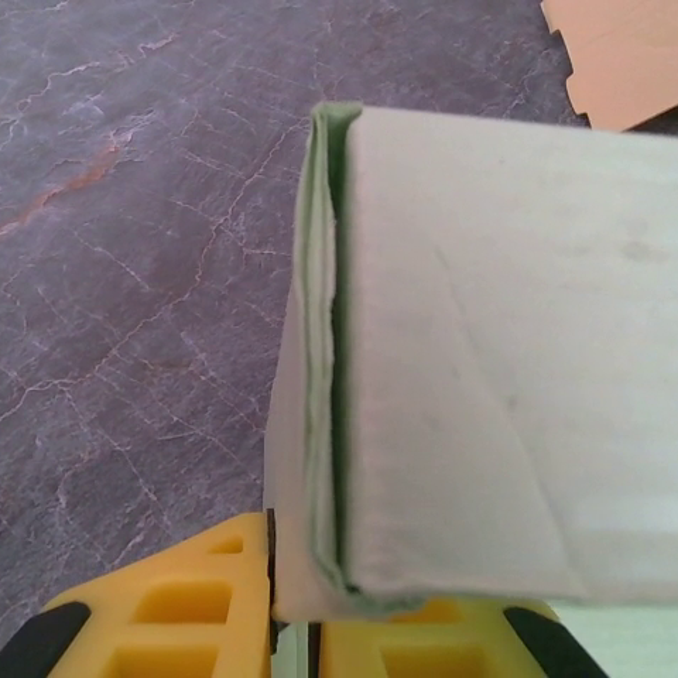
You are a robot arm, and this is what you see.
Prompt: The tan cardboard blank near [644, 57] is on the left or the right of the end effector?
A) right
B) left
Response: A

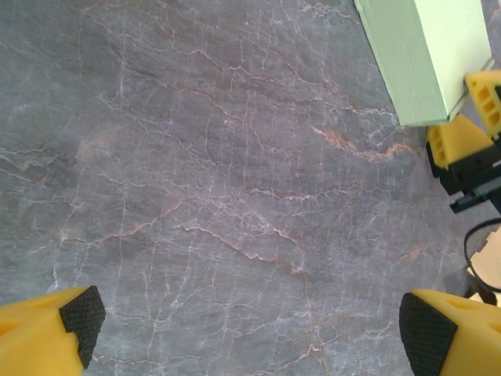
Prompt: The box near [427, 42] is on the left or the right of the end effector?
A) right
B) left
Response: A

